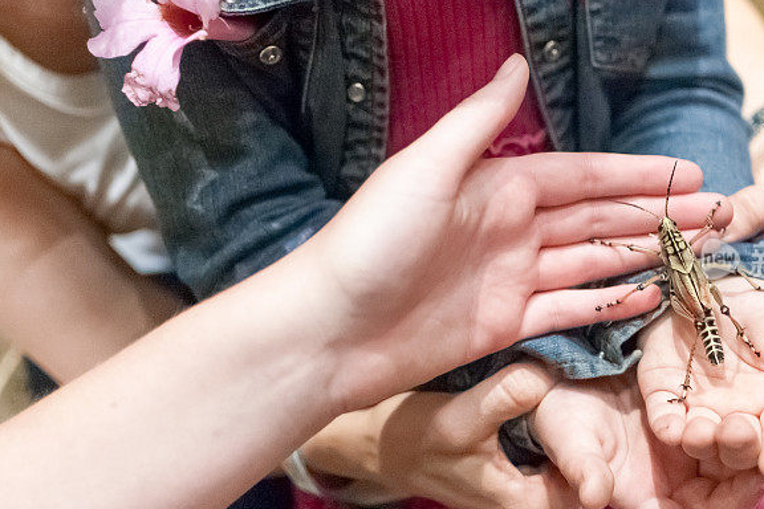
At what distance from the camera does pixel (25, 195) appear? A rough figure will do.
57 centimetres
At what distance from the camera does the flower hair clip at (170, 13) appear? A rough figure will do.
49 centimetres
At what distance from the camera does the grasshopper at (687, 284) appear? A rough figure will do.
54 centimetres
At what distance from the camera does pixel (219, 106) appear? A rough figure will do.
53 centimetres
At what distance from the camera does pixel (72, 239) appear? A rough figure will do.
58 centimetres
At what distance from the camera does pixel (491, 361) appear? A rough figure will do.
55 centimetres
